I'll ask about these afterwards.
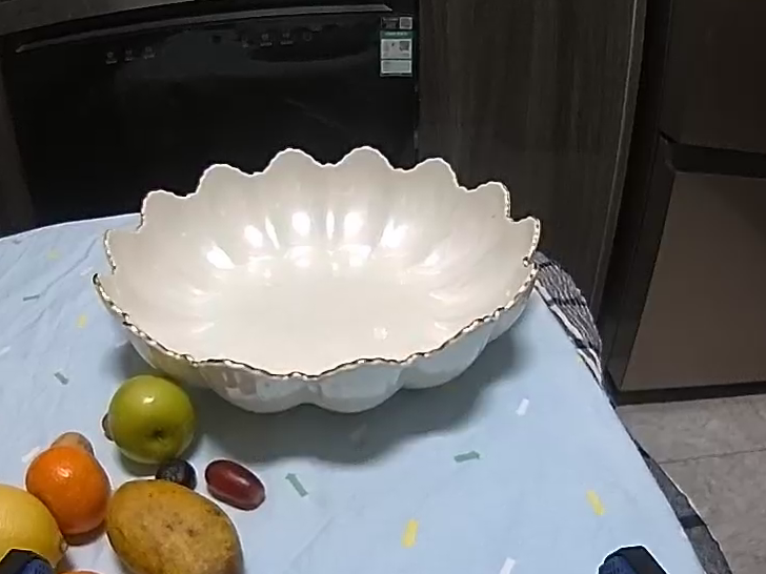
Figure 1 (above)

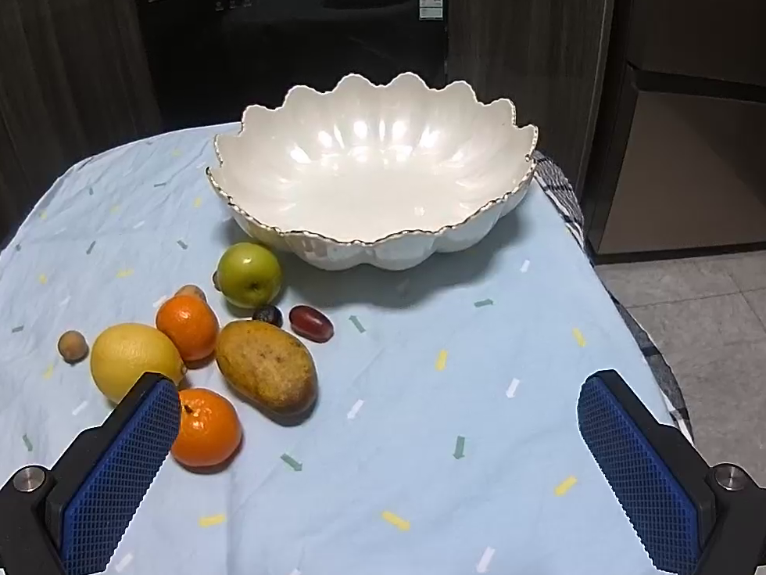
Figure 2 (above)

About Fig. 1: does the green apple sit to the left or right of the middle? left
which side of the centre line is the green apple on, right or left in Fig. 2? left
